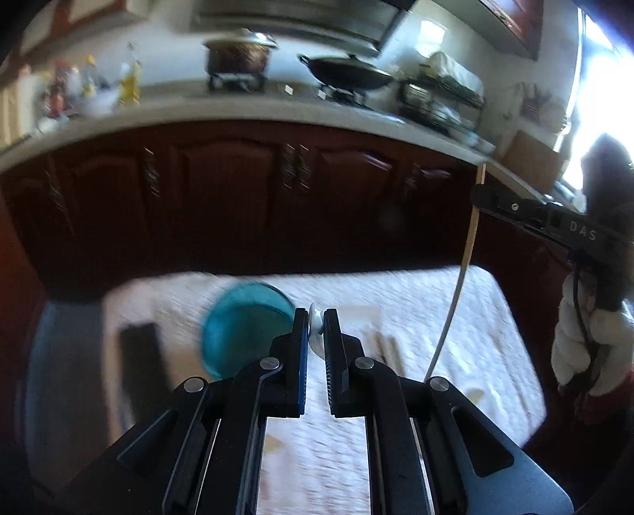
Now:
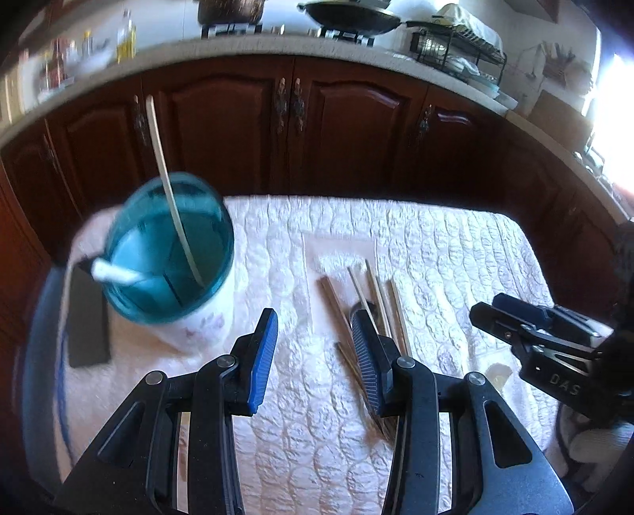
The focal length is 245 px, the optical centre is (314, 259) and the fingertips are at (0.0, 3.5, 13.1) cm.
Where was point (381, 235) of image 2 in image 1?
[383, 301]
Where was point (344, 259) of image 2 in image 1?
[356, 322]
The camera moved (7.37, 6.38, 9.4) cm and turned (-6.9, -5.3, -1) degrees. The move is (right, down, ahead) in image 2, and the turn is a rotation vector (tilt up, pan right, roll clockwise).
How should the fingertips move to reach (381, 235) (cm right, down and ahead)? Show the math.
Same point in image 1: (383, 301)
Lens distortion: too large to triangulate
Depth by eye ~ 33.0 cm
Right of the camera ~ 9.4 cm
Down from the camera ~ -3.4 cm
From the fingertips = (right, down, depth) - fingertips = (9.4, -3.4, 33.0) - (0.0, 3.5, 13.1) = (9.4, -6.9, 19.9) cm
Would the fingertips close on that exact spot? no
